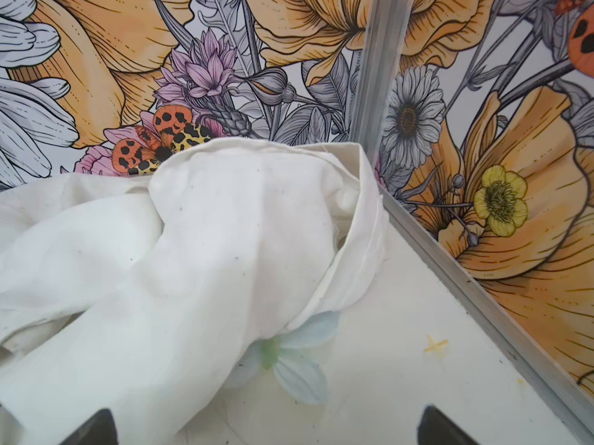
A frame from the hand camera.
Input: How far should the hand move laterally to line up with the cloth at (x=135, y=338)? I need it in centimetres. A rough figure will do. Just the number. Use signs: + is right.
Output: -5
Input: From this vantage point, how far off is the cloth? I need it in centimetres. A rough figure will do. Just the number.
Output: 13
